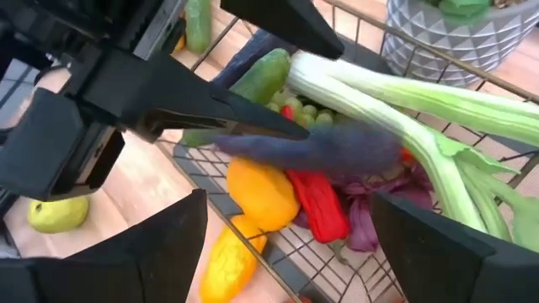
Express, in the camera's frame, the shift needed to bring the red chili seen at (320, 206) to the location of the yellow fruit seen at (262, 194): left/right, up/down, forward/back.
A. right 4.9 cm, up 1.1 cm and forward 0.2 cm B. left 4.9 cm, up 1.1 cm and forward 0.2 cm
B.

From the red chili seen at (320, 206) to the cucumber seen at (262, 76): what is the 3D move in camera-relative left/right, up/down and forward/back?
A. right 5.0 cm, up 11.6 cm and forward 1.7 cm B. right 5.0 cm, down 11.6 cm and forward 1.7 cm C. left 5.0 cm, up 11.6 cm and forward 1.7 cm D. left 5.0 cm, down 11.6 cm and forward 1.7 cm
C.

